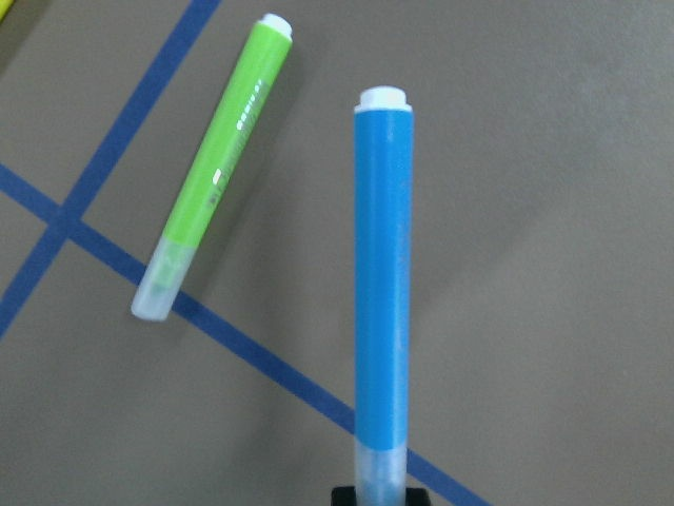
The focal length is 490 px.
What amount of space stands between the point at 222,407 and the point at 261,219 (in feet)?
0.285

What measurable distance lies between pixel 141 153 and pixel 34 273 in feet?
0.239

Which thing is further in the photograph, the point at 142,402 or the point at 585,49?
the point at 142,402

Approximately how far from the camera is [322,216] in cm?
20.7

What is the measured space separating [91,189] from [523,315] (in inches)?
7.67

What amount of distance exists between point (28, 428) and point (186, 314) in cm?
9.4

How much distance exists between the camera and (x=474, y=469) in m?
0.220

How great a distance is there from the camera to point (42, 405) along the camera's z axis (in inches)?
8.75

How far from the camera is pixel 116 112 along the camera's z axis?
20.5 cm

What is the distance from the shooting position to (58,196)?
0.210 meters

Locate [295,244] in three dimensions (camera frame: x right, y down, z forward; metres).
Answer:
(-0.018, -0.003, 0.209)

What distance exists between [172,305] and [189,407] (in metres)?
0.047

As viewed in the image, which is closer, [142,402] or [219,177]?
[219,177]

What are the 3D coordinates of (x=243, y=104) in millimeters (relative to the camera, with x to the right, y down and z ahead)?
(-37, -57, 190)

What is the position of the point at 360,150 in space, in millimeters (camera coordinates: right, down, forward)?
(6, -26, 125)

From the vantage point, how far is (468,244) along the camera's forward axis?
0.680 ft

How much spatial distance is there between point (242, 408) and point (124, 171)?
11.6 cm

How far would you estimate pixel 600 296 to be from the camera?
0.682 ft

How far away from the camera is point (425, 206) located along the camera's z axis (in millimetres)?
206

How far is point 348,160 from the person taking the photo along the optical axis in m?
0.204
